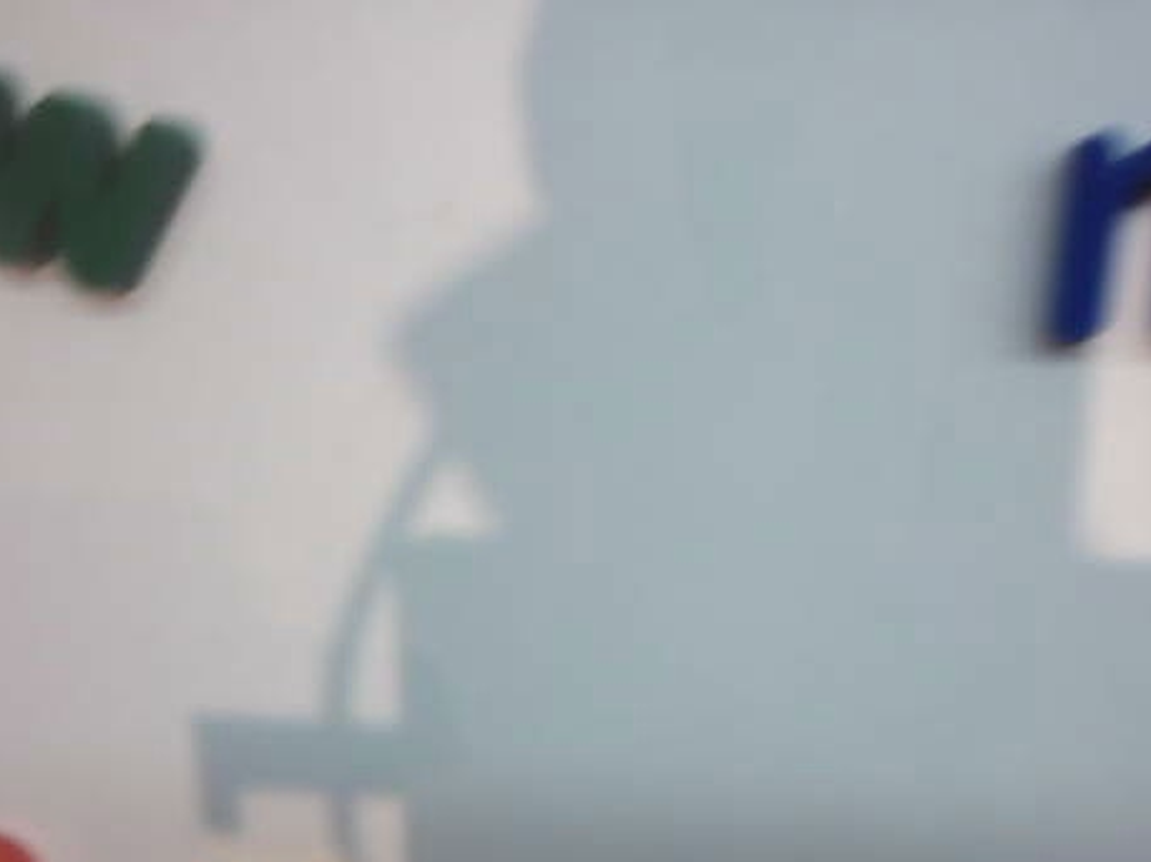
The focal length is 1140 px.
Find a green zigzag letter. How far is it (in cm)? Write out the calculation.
Position in the image: (51, 187)
Endpoints: (34, 264), (80, 100)
Span in pixels = sqrt((80 - 34)**2 + (264 - 100)**2) = 170 px
Actual span ~ 2.3 cm
Depth = focal length * actual span / span in pixels = 1140 * 2.3 / 170 = 15.4 cm
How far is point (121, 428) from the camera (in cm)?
16.0
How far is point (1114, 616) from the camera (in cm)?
15.0
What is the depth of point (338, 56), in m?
0.145
